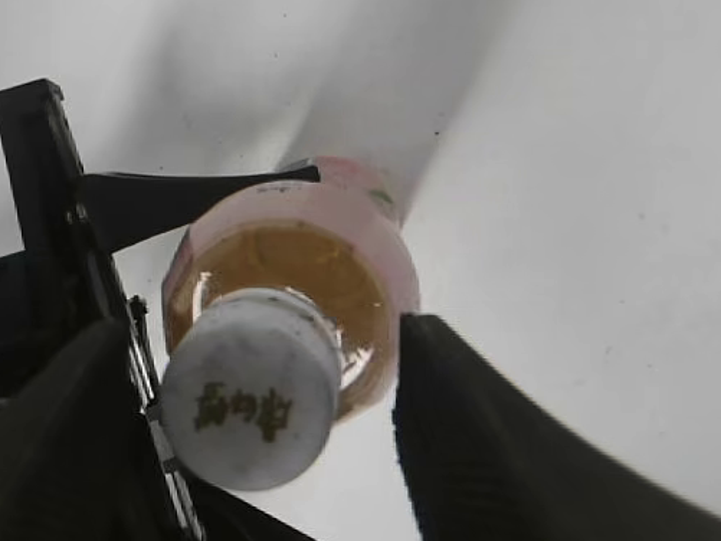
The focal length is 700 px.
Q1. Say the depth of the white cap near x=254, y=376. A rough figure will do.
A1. It's roughly 12 cm from the lens.

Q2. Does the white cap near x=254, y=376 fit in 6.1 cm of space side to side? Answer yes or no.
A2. yes

